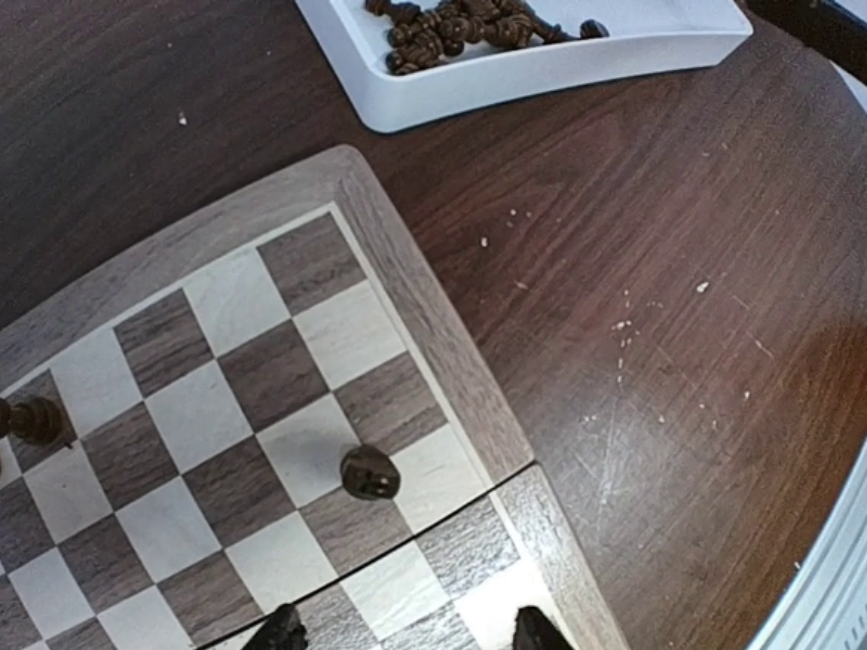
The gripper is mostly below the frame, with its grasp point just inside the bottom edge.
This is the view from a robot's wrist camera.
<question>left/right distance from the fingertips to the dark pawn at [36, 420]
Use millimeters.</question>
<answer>left: 130 mm</answer>
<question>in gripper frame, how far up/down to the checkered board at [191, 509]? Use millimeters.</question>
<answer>down: 23 mm</answer>
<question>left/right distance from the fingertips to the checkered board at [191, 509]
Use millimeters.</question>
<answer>left: 76 mm</answer>
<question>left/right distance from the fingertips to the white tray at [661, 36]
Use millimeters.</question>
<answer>right: 132 mm</answer>
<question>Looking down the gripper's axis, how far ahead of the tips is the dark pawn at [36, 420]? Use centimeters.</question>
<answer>5.7 cm</answer>
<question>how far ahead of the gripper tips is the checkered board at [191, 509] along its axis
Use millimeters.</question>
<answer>62 mm</answer>
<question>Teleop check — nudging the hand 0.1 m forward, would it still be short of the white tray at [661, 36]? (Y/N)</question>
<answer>Y</answer>
